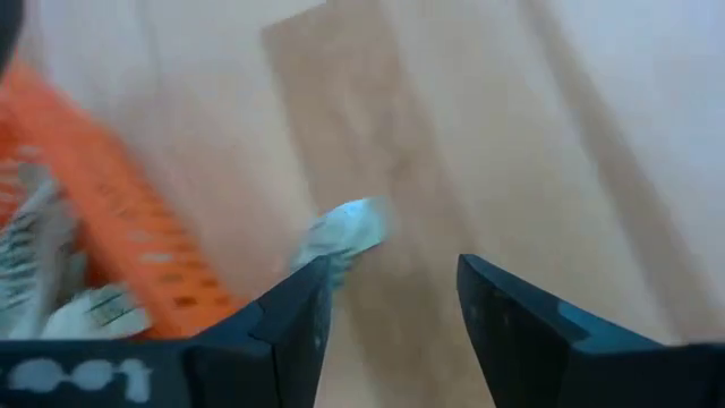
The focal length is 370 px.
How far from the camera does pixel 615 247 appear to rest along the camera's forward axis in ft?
0.36

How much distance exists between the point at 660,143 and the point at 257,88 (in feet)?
0.44

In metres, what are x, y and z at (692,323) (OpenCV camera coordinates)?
(0.095, 0.033, 0.105)

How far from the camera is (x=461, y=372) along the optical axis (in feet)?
0.37

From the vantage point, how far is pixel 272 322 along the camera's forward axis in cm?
6.4

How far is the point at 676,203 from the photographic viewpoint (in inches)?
4.32

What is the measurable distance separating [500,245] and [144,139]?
0.13 meters

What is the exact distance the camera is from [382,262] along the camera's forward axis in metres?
0.12

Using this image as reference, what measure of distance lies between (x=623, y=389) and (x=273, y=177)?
109 millimetres

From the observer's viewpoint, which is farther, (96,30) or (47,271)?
(96,30)

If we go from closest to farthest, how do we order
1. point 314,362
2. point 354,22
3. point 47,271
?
point 314,362 → point 47,271 → point 354,22

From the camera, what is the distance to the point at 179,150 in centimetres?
13.4

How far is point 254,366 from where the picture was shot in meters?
0.05

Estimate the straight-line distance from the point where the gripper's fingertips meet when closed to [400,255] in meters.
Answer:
0.01

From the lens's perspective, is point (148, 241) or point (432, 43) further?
point (432, 43)

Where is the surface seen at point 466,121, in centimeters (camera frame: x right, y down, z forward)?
(3.3, -2.9, 12.2)

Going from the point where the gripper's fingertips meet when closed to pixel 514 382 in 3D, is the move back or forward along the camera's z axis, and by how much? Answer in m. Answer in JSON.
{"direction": "back", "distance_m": 0.034}

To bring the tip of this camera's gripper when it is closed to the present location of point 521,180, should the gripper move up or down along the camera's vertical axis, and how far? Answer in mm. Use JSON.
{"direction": "up", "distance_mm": 28}

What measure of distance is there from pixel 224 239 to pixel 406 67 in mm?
87

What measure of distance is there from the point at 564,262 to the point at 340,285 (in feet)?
0.23

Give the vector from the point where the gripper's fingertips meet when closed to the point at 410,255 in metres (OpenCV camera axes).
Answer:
(0.004, -0.004, 0.009)

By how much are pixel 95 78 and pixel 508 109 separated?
15.6 cm

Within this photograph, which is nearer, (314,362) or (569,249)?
(314,362)

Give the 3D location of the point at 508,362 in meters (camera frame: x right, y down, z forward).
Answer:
(0.030, 0.033, 0.078)

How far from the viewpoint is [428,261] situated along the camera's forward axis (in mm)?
117

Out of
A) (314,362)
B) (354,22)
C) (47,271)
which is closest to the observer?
(314,362)

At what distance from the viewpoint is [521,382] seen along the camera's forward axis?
73mm
